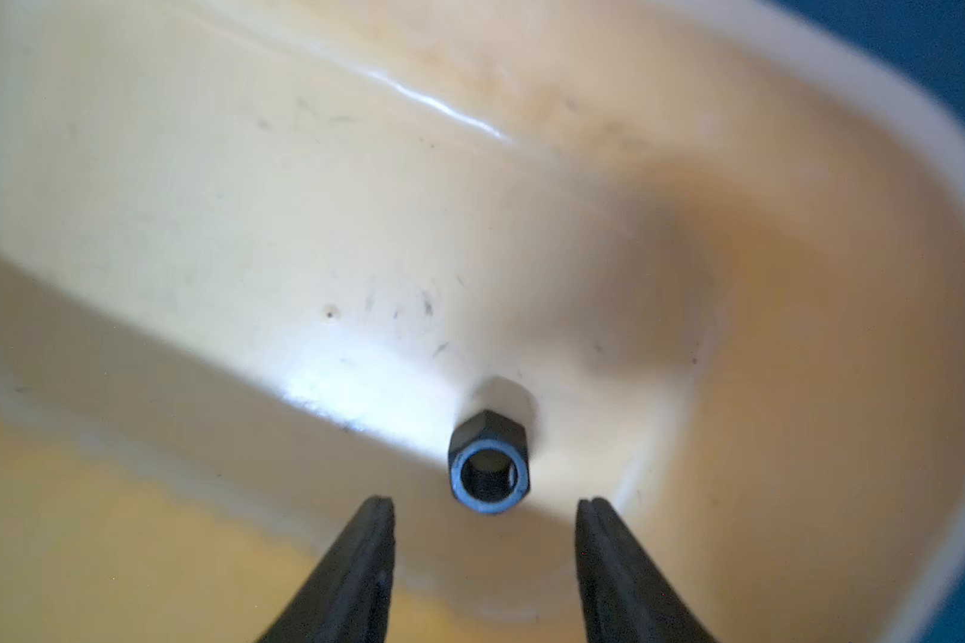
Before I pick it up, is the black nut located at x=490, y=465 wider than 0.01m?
yes

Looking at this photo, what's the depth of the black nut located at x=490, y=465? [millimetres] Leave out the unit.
129

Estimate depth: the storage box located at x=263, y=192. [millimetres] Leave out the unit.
122

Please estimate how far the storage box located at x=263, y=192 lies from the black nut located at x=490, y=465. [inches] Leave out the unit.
4.2

